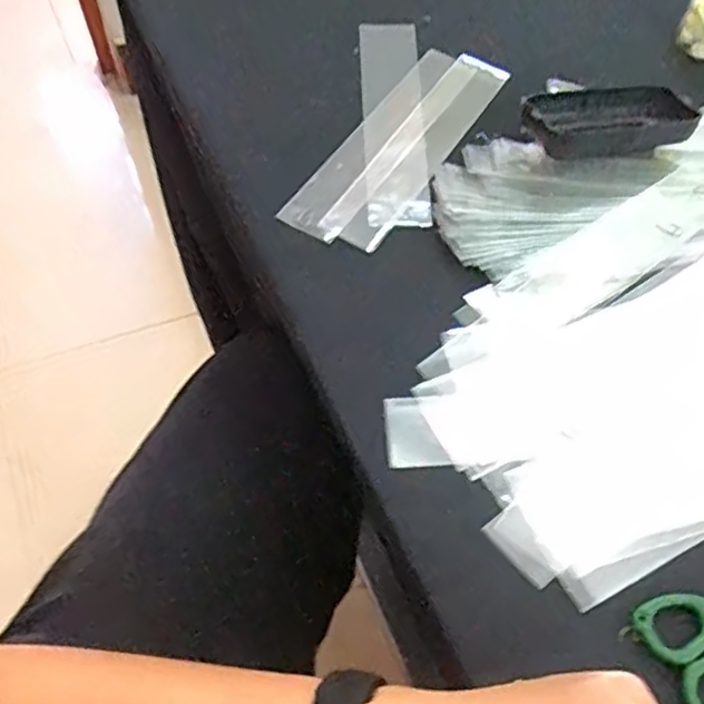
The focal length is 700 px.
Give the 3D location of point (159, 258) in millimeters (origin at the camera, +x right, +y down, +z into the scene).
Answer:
(-369, -173, 1386)

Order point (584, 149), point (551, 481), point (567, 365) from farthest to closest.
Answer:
point (584, 149) → point (567, 365) → point (551, 481)

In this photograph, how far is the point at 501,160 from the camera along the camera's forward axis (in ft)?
1.484

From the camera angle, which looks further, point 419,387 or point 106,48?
point 106,48

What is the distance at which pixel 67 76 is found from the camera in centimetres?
133.3

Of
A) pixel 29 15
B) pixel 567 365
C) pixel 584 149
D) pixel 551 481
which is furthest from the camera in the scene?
pixel 29 15

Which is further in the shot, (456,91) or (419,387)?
(456,91)

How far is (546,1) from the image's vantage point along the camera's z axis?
66.4cm

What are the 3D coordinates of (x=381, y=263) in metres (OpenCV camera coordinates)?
(0.018, -0.051, 0.424)

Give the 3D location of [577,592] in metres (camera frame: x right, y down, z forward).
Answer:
(0.107, 0.114, 0.316)

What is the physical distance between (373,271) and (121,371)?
1.007 meters

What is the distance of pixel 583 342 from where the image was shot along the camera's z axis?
1.286 ft

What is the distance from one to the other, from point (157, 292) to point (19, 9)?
1.659 feet

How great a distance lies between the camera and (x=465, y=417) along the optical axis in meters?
0.364

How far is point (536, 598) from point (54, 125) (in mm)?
1368

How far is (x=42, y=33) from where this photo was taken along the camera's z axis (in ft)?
4.220

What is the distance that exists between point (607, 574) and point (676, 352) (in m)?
0.141

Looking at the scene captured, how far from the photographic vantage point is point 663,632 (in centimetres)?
30.3

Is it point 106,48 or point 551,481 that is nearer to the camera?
point 551,481

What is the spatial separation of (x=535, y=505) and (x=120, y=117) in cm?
130.0

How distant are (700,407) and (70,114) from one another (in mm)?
1321

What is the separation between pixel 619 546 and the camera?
32.9 cm

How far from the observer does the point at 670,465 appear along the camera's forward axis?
1.166 ft
